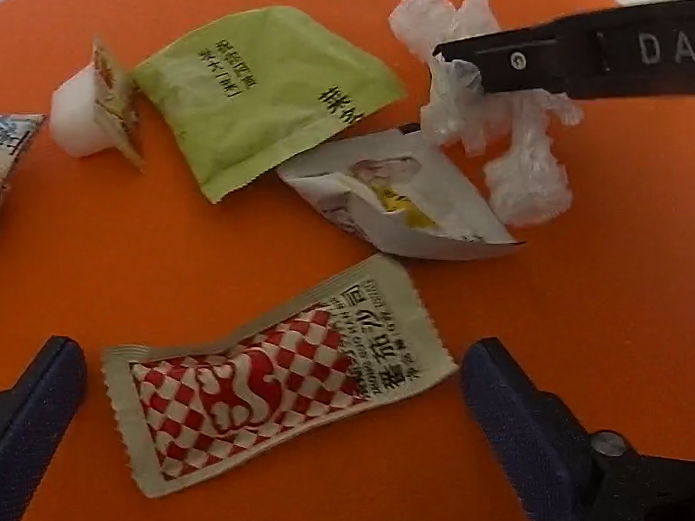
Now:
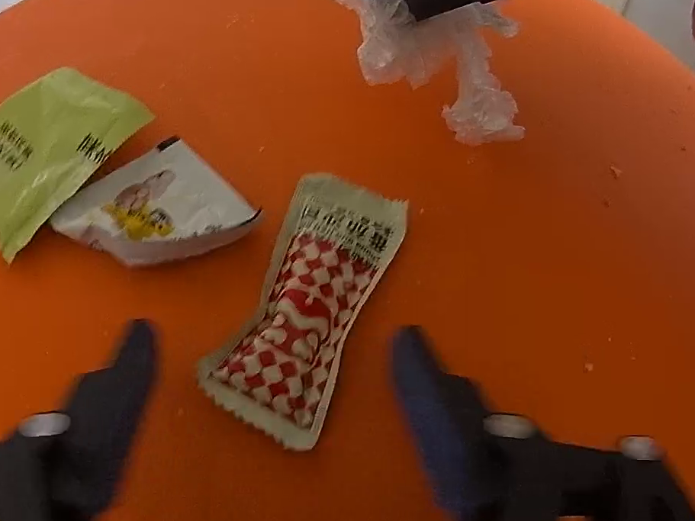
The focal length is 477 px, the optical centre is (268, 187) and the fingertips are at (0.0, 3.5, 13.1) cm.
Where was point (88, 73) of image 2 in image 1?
[321, 22]
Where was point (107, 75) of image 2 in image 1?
[343, 32]
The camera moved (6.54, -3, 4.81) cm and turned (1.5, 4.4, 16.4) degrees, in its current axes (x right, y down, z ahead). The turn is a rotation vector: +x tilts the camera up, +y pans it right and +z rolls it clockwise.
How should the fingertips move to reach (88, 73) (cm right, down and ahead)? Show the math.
Match in image 1: (321, 22)
Lens distortion: too large to triangulate
Depth by eye ≈ 16.8 cm
Right of the camera ≈ -6.9 cm
Down from the camera ≈ -4.3 cm
Offset = (right, down, depth) - fingertips = (-6.9, -4.3, 16.8) - (0.0, 3.5, 13.1) = (-6.9, -7.8, 3.7) cm
Is that point where the fingertips would close? no
